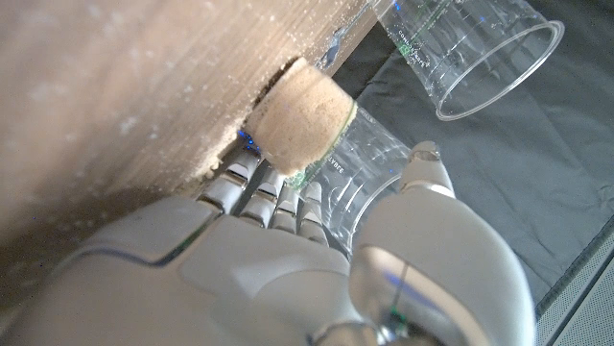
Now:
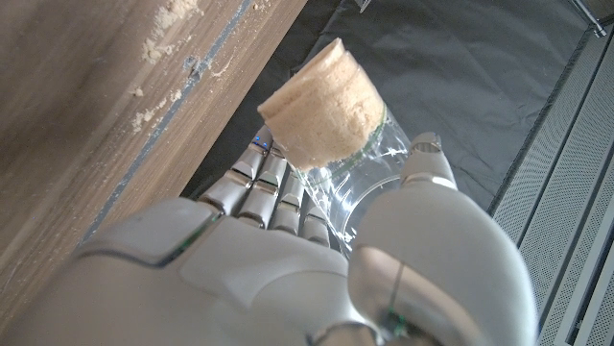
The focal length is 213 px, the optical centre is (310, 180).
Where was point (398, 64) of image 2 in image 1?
[456, 124]
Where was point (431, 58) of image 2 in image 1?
[497, 119]
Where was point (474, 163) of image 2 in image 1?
[532, 247]
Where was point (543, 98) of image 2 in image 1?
out of view
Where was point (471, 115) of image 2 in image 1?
[537, 191]
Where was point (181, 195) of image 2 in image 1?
hidden
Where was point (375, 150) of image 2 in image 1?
moved
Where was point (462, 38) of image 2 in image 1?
[541, 100]
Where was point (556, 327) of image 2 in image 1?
out of view
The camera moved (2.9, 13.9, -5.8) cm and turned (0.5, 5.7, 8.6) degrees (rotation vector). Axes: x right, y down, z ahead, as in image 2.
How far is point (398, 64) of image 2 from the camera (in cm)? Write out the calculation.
Same point in image 1: (456, 124)
Lens distortion: small, but non-square pixels can throw off triangulation
Depth by eye ≈ 62.1 cm
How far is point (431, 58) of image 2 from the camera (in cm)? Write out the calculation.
Same point in image 1: (497, 119)
Lens distortion: small, but non-square pixels can throw off triangulation
Depth by eye ≈ 64.6 cm
